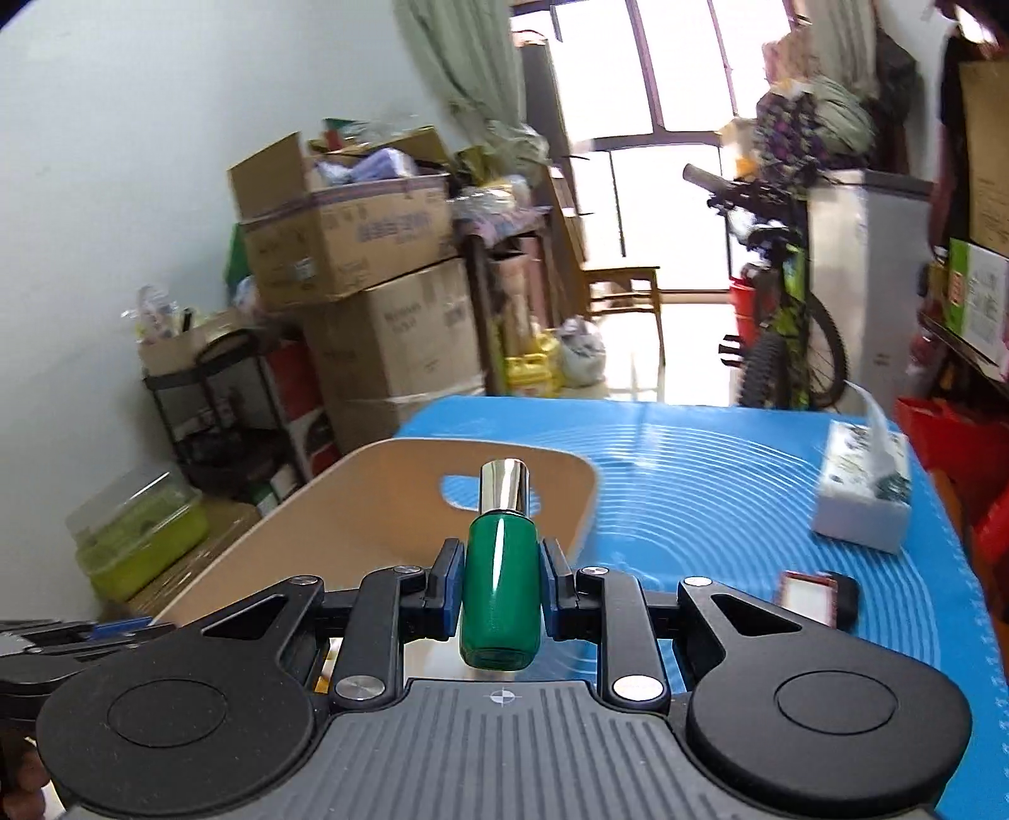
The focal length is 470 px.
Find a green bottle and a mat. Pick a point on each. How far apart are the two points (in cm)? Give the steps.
Green bottle: at (501, 592), depth ≈ 10.9 cm
Mat: at (725, 479), depth ≈ 43.6 cm
Gap across the image ≈ 22.3 cm
Depth gap = 43.6 − 10.9 = 32.7 cm
Distance = √(gap across the image² + depth gap²) = √(22.3² + 32.7²) = 39.6 cm
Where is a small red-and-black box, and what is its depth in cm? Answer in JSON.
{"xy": [816, 596], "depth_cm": 22.7}
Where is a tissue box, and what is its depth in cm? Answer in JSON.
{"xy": [864, 491], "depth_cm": 29.6}
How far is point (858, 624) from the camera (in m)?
0.25
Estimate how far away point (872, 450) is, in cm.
31.2
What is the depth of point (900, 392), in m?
1.04
